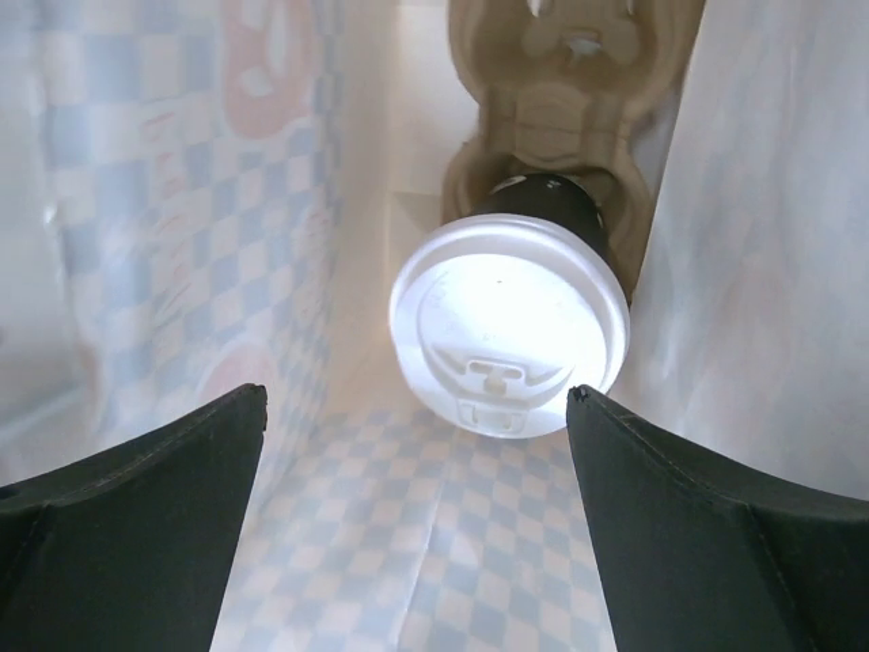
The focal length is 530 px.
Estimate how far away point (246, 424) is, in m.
0.135
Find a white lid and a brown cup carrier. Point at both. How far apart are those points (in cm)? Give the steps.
White lid: at (508, 311), depth ≈ 19.0 cm
Brown cup carrier: at (562, 80), depth ≈ 27.0 cm
Gap across the image ≈ 12.7 cm
Depth gap = 27.0 - 19.0 = 8.0 cm
Distance = √(gap across the image² + depth gap²) = √(12.7² + 8.0²) = 15.0 cm
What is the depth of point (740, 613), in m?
0.067
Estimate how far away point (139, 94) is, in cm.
17.4
